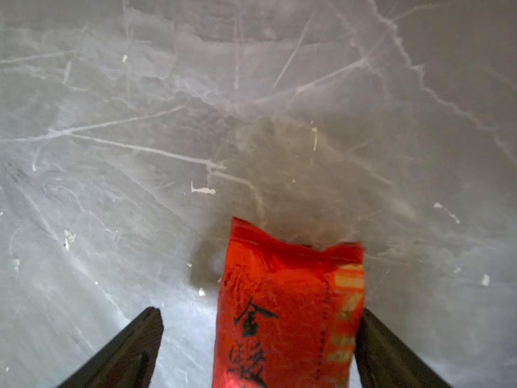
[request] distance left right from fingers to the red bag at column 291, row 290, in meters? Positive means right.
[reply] 0.014
